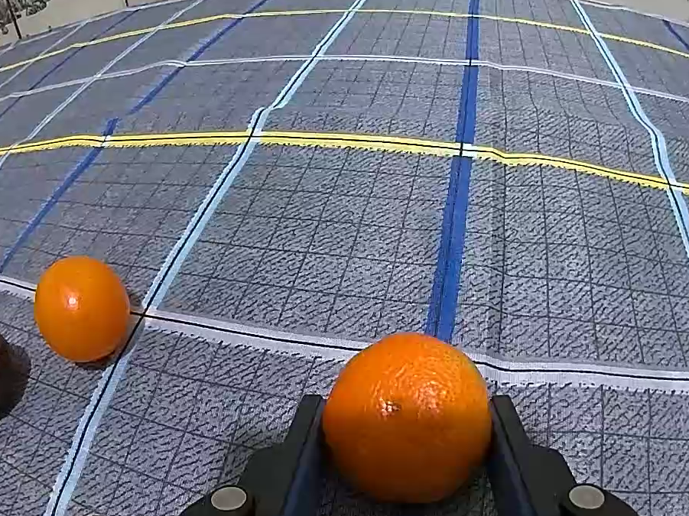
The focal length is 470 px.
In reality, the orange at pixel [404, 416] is 1.5 in wide.
